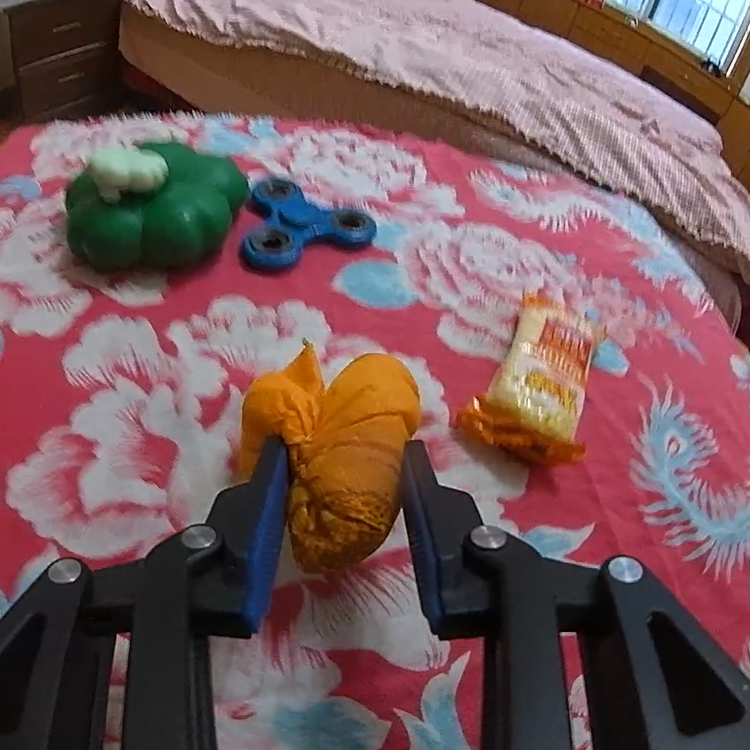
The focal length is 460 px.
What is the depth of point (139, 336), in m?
0.169
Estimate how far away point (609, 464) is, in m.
0.173
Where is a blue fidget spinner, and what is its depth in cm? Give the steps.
Location: (308, 234)
Endpoints: (261, 222), (373, 240)
Span in pixels = √((373 - 261)² + (240 - 222)²) = 113 px
Actual span ≈ 5.7 cm
Distance from the camera = focal length · actual span / span in pixels = 460 · 5.7 / 113 = 23.2 cm
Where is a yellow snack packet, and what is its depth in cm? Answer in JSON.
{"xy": [542, 382], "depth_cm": 16.6}
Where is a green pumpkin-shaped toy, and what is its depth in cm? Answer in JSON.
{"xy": [152, 208], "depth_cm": 18.1}
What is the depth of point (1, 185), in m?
0.213
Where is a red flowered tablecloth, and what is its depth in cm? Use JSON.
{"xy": [59, 475], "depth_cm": 12.6}
